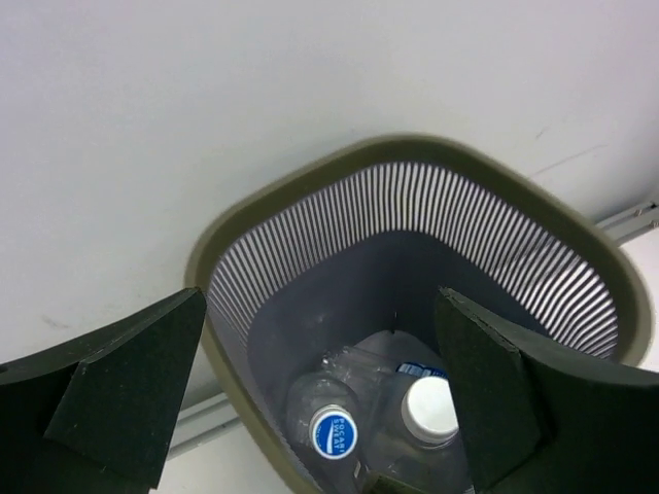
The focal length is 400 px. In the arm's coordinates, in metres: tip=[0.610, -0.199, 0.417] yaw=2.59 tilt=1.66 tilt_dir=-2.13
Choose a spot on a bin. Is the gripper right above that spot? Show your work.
Bin: at (337, 256)
Spot straight below the gripper: (346, 448)
Offset right in the image ≈ -0.004 m
Offset up in the image ≈ 0.188 m
Image right, in the arm's axes = (cos(yaw), sin(yaw)) = (cos(2.59), sin(2.59)) = (-0.852, 0.524)
Image up, in the arm's axes = (-sin(yaw), cos(yaw)) = (-0.524, -0.852)
Move = offset right · image right + offset up · image up = -0.004 · (-0.852, 0.524) + 0.188 · (-0.524, -0.852) = (-0.095, -0.162) m
Target = tip + move = (0.610, -0.199) + (-0.095, -0.162) = (0.515, -0.361) m
Distance to move = √((-0.095)² + (-0.162)²) = 0.188 m
Lined up (within 0.02 m)? 0.188 ≥ 0.02, so no
